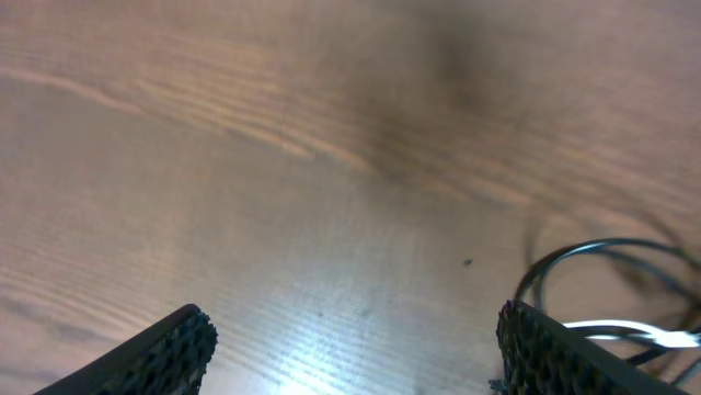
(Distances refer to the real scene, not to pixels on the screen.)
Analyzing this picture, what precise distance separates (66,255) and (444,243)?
12.67 inches

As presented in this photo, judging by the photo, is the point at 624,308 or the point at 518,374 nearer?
the point at 518,374

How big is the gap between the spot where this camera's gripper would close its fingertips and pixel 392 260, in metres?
0.190

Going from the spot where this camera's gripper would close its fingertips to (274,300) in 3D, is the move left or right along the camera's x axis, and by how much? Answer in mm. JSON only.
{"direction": "left", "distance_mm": 63}

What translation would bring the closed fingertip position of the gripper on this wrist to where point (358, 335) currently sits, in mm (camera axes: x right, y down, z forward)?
(5, 73, 183)

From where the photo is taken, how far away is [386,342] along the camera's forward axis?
276mm

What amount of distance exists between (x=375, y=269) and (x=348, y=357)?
0.071m

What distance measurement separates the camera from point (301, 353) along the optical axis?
0.280 metres

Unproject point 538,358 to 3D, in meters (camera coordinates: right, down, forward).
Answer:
(0.042, 0.036, 0.079)

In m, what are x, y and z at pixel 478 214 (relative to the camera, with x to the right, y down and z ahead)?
(0.098, 0.013, 0.280)

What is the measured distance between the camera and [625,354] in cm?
26.1

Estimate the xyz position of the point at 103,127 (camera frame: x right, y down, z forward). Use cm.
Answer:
(-22.3, -6.3, 31.4)

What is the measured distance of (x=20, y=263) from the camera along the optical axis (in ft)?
1.010

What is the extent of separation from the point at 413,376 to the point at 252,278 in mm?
148

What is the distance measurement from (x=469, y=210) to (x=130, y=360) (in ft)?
0.833

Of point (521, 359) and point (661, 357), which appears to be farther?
point (661, 357)

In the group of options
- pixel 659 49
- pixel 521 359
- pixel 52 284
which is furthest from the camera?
pixel 52 284

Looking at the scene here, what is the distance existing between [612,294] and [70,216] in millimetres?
449

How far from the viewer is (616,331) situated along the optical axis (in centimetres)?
26.3

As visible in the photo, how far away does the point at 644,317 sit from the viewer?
262mm

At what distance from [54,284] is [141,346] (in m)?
0.322

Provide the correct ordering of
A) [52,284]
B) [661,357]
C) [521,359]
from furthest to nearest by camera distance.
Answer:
[52,284] > [661,357] > [521,359]

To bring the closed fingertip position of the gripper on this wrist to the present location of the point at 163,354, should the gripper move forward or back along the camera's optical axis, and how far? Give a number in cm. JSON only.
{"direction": "back", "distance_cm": 2.1}

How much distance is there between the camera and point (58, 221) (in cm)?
30.9

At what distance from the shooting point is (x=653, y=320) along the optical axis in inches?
10.29

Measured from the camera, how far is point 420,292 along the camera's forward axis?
27.8cm

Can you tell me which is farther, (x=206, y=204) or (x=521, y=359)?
(x=206, y=204)
